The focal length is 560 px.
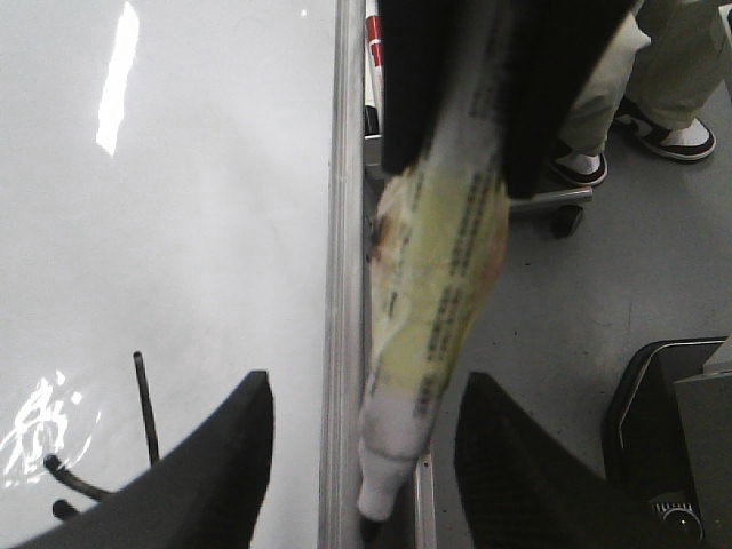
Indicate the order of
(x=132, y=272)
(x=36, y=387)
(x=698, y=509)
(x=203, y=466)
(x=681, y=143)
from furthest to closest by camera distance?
1. (x=681, y=143)
2. (x=698, y=509)
3. (x=132, y=272)
4. (x=36, y=387)
5. (x=203, y=466)

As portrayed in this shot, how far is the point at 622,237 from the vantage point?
1116mm

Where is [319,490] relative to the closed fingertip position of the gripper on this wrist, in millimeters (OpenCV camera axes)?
(-19, 66, 120)

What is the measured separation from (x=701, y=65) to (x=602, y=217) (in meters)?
0.330

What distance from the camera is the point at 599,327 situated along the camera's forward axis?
3.469ft

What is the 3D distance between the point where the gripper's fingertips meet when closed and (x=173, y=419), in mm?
123

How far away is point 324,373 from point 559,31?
0.202 meters

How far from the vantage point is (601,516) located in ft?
0.222

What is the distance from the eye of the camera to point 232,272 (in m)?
0.245

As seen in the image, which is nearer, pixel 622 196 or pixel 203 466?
pixel 203 466

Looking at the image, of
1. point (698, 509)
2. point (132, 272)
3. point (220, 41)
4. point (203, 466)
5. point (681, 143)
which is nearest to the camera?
point (203, 466)

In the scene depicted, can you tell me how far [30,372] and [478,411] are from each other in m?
0.160

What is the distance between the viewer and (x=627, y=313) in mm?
1056

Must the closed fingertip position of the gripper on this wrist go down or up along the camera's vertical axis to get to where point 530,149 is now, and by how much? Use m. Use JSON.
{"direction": "up", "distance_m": 0.050}

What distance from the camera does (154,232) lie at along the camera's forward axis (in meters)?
0.231

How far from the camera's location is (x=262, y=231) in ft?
0.856

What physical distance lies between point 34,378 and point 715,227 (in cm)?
118.5

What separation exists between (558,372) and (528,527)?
103.8 centimetres

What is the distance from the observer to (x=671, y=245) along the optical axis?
108.8 centimetres

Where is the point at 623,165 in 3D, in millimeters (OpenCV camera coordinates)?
(531, -179, 1173)

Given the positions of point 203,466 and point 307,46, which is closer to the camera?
point 203,466

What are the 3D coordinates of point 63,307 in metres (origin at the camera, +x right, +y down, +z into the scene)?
(-0.107, 0.020, 0.202)

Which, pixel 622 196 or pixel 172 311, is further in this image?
pixel 622 196

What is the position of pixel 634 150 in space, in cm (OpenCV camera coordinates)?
(55.5, -21.0, 118.0)

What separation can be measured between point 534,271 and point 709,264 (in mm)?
311

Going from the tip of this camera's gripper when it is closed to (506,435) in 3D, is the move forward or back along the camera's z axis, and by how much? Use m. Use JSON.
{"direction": "back", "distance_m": 0.029}

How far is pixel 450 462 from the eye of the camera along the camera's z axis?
1025 millimetres
